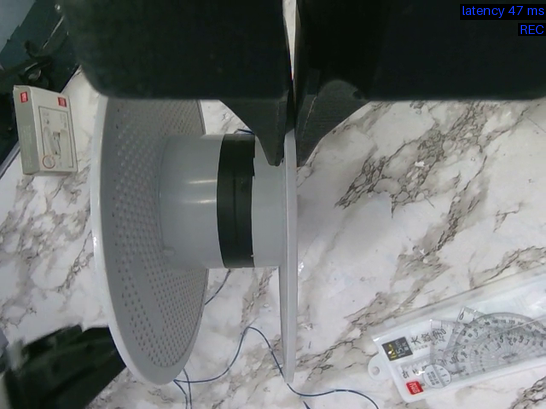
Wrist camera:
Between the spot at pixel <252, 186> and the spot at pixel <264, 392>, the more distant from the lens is the spot at pixel <264, 392>.
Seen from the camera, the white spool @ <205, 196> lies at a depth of 160 millimetres.
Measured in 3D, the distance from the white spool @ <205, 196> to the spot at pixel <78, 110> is 410 millimetres.
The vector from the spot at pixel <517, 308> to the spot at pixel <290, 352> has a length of 287 millimetres.
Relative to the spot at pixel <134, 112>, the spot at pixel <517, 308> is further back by 172 millimetres.
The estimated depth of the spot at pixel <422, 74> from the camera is 32 millimetres.
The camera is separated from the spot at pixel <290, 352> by 126 millimetres.
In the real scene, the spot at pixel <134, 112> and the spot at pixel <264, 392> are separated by 376 millimetres, point to point.
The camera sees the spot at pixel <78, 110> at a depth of 469 millimetres.
